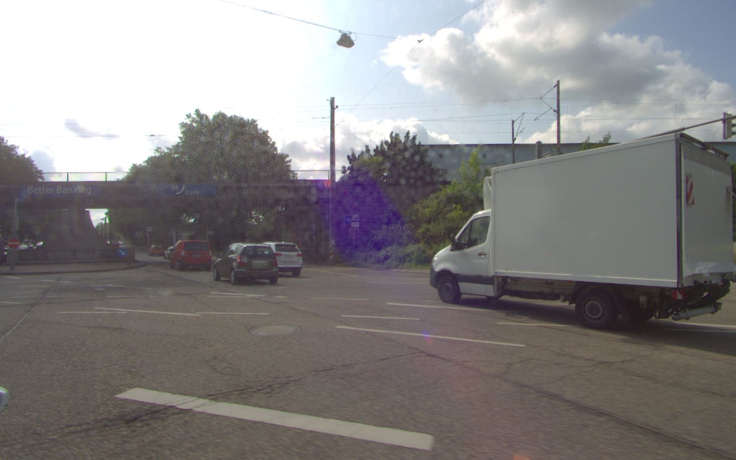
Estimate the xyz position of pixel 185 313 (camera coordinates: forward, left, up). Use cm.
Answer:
(923, 412, -180)

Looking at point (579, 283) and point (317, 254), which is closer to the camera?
point (579, 283)

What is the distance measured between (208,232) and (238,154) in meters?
12.8

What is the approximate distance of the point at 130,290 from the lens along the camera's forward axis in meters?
15.3

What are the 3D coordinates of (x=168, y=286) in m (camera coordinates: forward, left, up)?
(16.71, 8.15, -2.23)

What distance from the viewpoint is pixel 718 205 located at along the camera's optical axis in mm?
7423

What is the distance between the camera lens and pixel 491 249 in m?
8.80

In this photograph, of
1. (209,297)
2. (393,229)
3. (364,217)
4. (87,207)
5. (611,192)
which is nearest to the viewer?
(611,192)

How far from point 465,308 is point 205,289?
9.98 m

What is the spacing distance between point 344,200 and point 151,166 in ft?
169

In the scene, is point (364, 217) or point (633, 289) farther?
point (364, 217)

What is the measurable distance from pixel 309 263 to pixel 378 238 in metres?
7.47

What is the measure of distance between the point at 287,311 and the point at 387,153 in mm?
48355

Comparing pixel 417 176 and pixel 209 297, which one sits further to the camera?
pixel 417 176

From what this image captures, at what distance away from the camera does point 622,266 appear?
6.68m

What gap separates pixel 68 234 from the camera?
35.0 meters

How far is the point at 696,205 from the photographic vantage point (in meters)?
6.81

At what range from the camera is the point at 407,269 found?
25.1 m

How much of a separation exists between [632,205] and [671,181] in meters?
0.61

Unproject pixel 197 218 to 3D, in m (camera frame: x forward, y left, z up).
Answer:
(60.98, 25.52, 1.68)

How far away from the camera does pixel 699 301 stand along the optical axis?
23.7 ft

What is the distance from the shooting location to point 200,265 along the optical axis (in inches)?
1020

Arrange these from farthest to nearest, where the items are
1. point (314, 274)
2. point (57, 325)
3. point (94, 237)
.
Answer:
point (94, 237), point (314, 274), point (57, 325)
